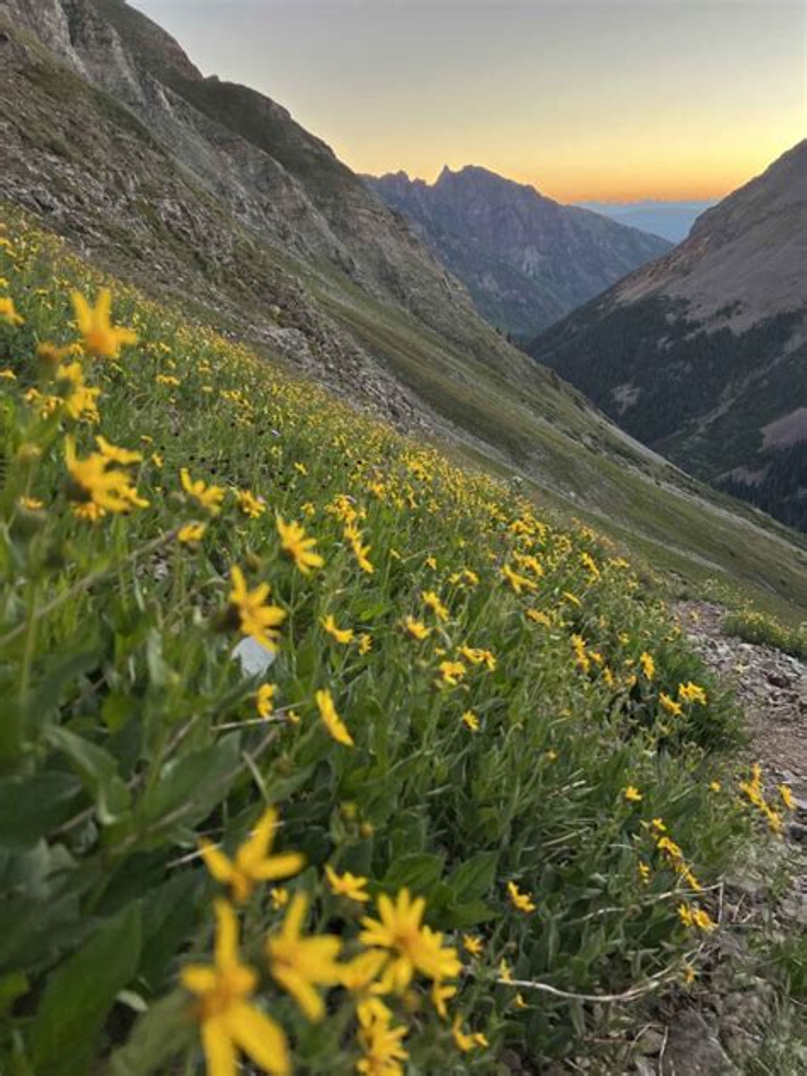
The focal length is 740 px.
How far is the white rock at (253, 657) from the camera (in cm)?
417.2
